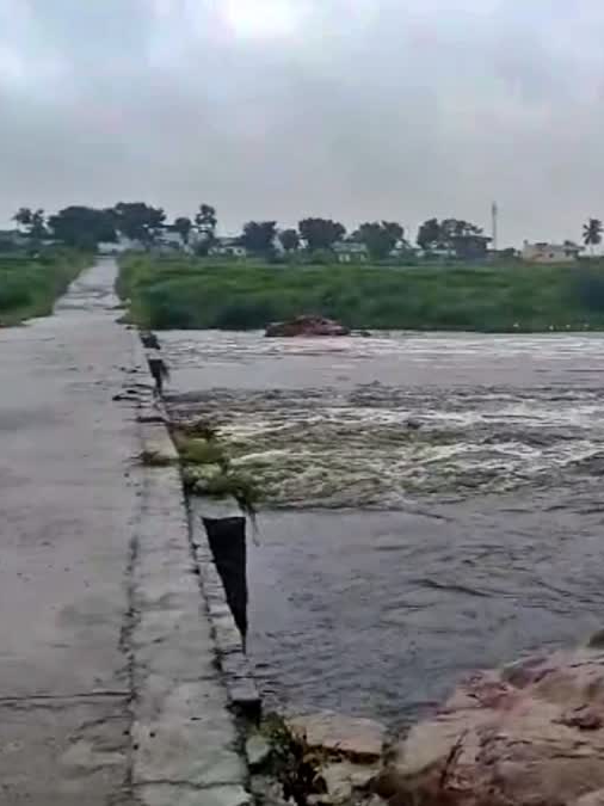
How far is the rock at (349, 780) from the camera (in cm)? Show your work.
Edges: (319, 772), (379, 772)
True size ≈ 24.3 cm
Size in pixels = 379 − 319 = 60 px
Focal length ≈ 1300 px
Depth = focal length × true size ÷ size in pixels = 1300 × 24.3 ÷ 60 = 526.5 cm
